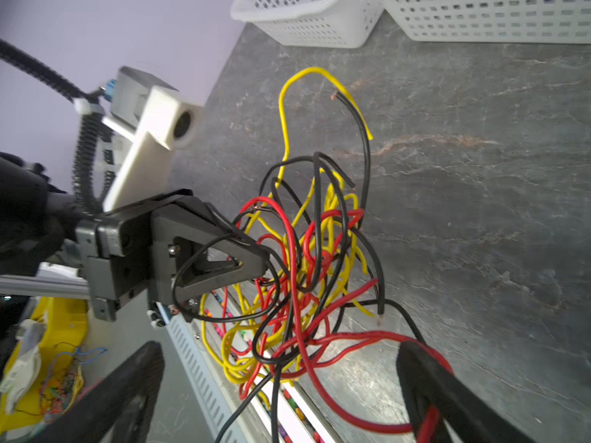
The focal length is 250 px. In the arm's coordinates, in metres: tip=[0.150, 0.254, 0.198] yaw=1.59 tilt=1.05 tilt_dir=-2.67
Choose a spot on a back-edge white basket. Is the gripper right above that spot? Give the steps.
Back-edge white basket: pixel (326, 23)
Where the gripper would land: (400, 340)
Gap right in the picture ≈ -0.005 m
Gap up in the picture ≈ 0.352 m
Picture right, in the arm's axes = (cos(yaw), sin(yaw)) = (cos(1.59), sin(1.59)) = (-0.019, 1.000)
Picture up, in the arm's axes = (-sin(yaw), cos(yaw)) = (-1.000, -0.019)
Move = gap right × picture right + gap up × picture up = -0.005 × (-0.019, 1.000) + 0.352 × (-1.000, -0.019) = (-0.352, -0.012) m
Goal = tip + move = (0.150, 0.254) + (-0.352, -0.012) = (-0.202, 0.242) m
Length of the move = √((-0.352)² + (-0.012)²) = 0.352 m
Lined up (within 0.02 m)? 0.352 ≥ 0.02, so no
